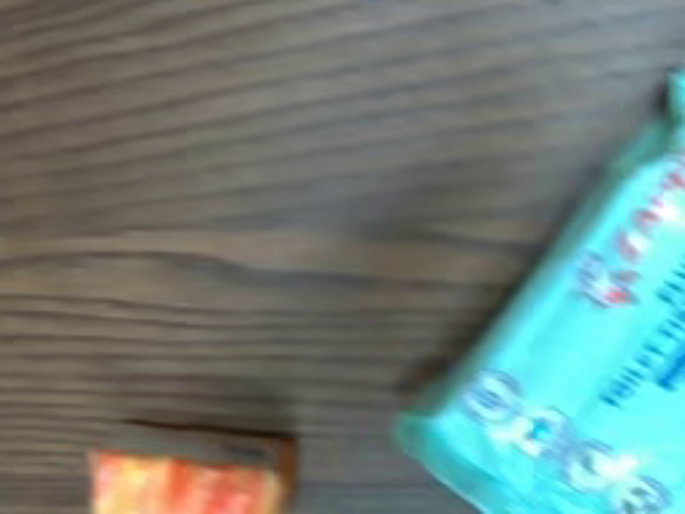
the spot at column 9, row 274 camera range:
25.9 cm
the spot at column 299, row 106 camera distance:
24.0 cm
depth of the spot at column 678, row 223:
20.3 cm
